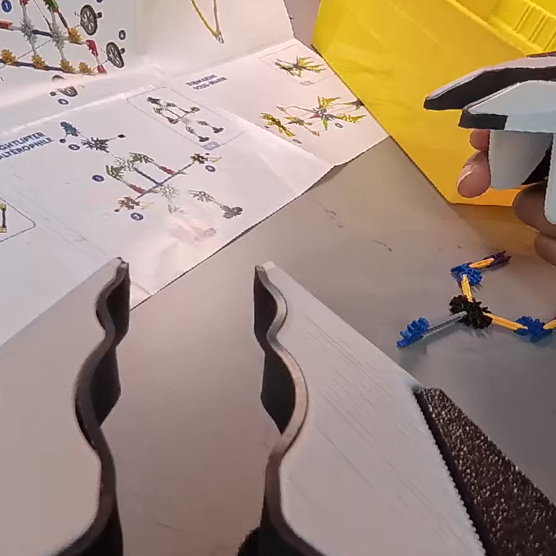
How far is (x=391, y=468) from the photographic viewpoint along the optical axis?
81 millimetres

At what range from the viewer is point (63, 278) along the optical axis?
0.25 meters

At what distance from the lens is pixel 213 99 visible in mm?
441

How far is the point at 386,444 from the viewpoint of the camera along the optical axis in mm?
85

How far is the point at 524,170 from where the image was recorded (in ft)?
1.00

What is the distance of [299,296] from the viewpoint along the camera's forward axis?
0.403 feet

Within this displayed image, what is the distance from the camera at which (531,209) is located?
32.1 cm

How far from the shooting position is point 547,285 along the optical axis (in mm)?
380
